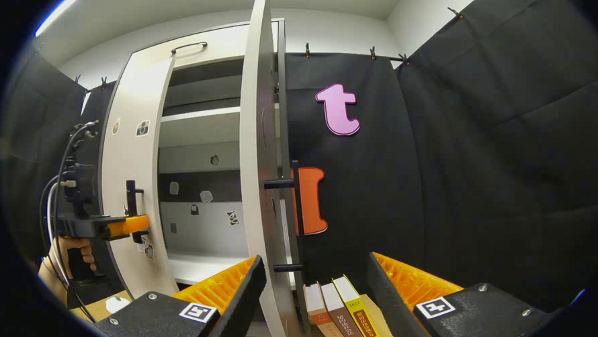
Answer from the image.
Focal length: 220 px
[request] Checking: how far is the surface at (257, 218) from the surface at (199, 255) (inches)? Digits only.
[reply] 19.0
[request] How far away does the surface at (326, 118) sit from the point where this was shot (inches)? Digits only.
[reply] 27.1
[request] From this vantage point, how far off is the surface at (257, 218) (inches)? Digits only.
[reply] 5.1
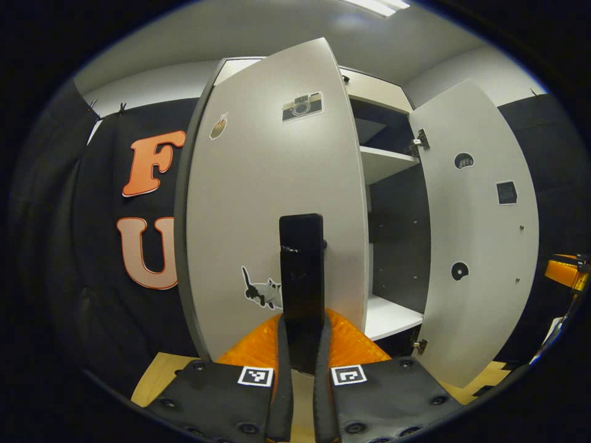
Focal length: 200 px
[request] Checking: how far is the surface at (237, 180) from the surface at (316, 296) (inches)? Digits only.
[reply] 5.2
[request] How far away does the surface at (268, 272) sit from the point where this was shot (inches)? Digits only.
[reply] 6.1
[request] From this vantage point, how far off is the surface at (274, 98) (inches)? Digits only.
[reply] 6.8
